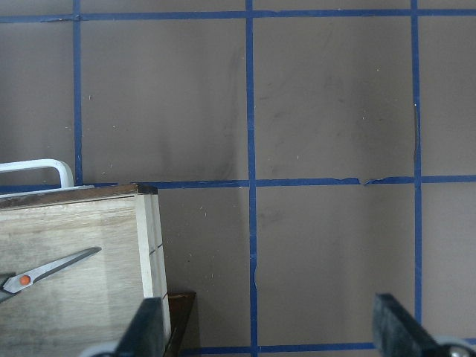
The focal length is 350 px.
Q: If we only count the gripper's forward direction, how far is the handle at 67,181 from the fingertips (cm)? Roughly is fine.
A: About 29 cm
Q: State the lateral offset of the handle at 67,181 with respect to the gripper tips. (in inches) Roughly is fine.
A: 9 in to the left
